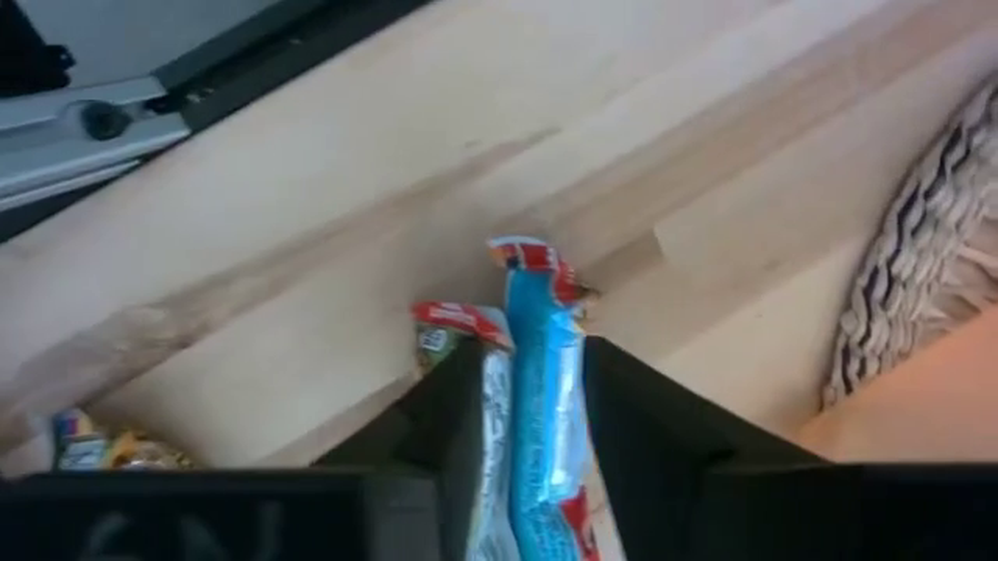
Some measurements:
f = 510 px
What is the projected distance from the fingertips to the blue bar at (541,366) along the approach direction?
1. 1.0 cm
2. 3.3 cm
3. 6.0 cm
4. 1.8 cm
2.

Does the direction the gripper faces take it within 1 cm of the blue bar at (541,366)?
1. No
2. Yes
1.

